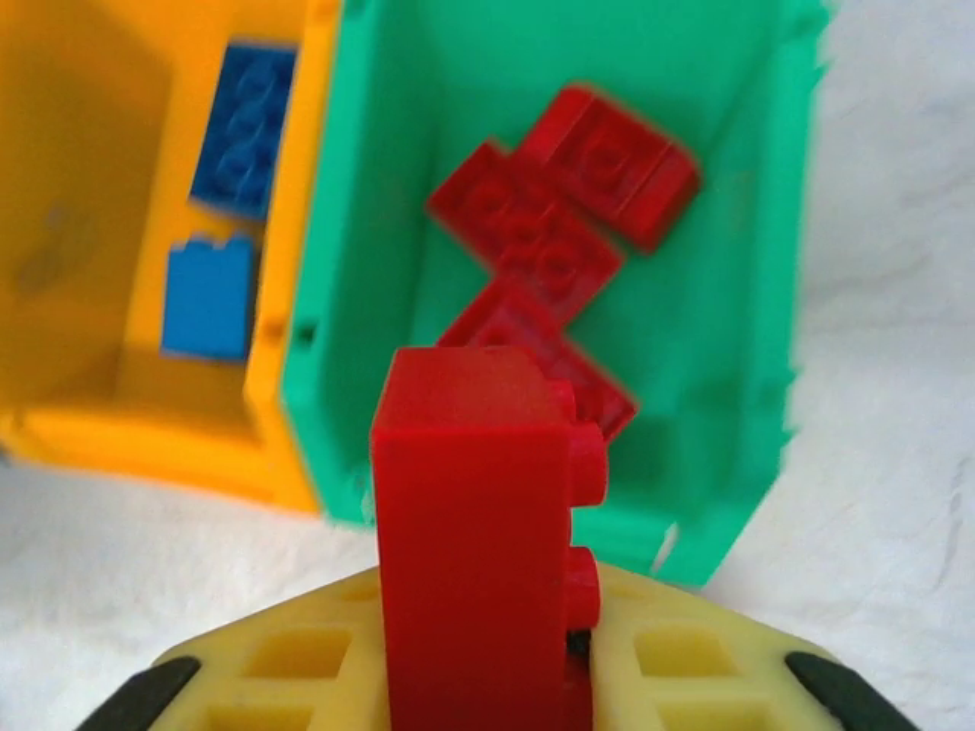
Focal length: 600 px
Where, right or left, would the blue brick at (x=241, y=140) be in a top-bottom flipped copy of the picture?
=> left
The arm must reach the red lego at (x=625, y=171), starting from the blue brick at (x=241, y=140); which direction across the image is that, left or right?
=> right
